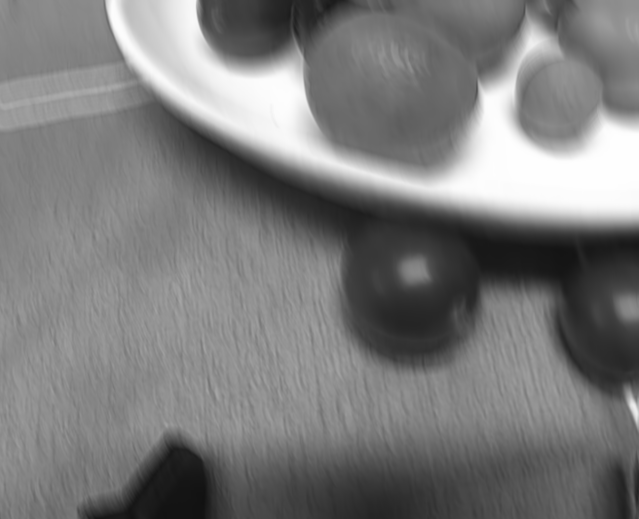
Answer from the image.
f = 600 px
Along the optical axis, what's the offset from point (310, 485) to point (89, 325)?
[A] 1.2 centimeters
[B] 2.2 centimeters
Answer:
B
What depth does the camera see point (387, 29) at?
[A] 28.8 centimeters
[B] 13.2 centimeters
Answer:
B
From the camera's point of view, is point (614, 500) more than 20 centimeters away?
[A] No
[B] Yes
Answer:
A
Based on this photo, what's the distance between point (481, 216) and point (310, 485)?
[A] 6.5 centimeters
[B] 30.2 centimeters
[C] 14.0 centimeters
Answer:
A
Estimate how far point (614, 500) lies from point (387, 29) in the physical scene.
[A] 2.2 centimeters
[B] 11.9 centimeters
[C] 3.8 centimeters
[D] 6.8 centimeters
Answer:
B
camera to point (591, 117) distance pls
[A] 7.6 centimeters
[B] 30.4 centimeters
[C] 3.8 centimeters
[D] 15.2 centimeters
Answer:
D
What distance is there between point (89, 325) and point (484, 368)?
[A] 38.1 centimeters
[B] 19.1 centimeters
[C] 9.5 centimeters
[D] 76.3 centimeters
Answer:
C
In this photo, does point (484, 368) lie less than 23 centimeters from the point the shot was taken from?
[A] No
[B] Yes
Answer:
B
